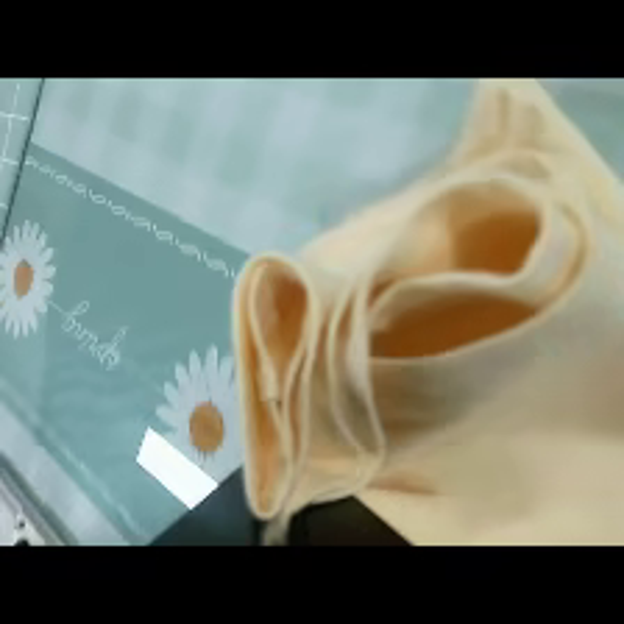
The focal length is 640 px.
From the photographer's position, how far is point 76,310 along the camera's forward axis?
617mm

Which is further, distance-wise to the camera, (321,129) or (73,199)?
(73,199)

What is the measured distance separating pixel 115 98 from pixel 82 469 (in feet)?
1.131

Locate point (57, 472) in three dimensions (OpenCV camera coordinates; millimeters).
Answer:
(-214, 126, 639)

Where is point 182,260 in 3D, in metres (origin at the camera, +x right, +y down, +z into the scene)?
(-0.071, -0.070, 0.515)

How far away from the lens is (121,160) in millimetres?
570

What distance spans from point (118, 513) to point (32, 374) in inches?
7.66

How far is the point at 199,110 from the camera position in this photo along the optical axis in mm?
505

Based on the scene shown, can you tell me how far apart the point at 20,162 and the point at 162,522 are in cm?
41.6

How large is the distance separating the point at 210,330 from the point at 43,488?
294 mm

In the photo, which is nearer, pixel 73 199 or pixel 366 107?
pixel 366 107

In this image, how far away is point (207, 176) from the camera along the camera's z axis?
1.628ft

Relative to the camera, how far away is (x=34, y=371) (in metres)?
0.669

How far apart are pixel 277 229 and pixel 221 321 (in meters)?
0.084

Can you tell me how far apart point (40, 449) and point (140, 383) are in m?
0.183

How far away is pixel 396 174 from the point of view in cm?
38.6

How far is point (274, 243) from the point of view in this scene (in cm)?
45.0

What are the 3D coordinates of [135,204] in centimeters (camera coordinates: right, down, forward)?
(-11.8, -12.4, 55.6)

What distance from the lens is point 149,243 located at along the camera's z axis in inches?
21.40

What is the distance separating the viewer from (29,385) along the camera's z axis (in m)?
0.677
